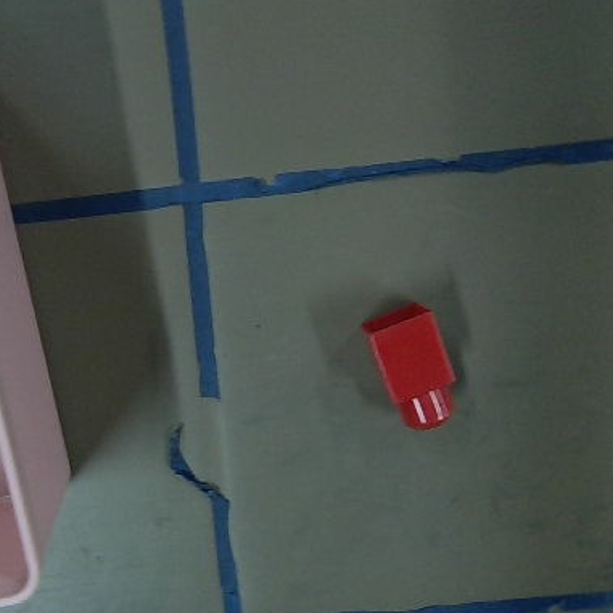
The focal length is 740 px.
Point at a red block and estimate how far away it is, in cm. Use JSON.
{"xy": [419, 375], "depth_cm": 35.0}
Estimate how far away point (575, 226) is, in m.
0.364
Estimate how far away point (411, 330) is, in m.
0.346
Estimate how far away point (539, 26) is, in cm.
34.5
